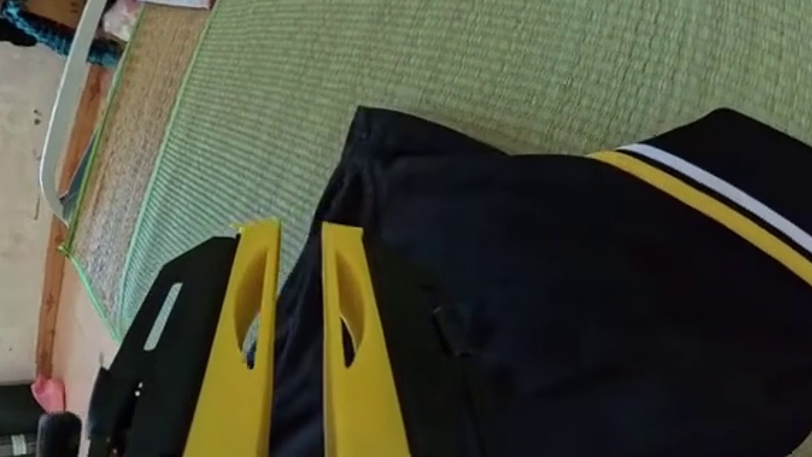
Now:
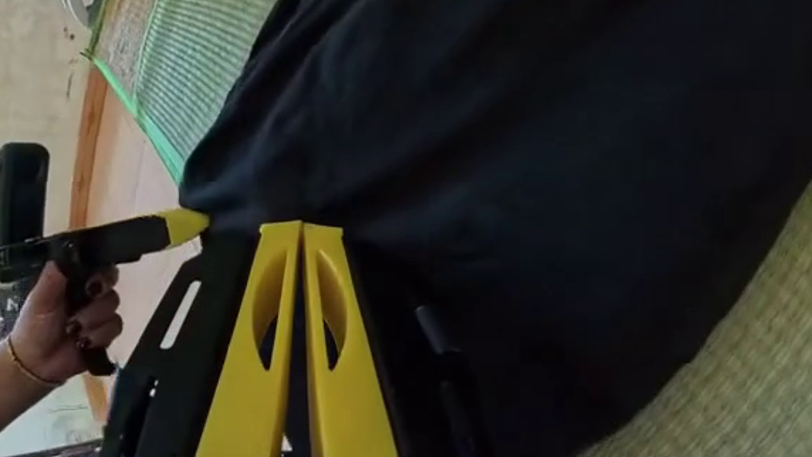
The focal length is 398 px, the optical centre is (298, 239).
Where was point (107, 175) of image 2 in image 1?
[76, 297]
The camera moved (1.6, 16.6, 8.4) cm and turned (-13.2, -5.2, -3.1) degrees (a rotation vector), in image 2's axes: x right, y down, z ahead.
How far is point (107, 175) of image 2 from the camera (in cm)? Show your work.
Match in image 1: (76, 297)
Lens distortion: too large to triangulate
Depth ≈ 251.9 cm
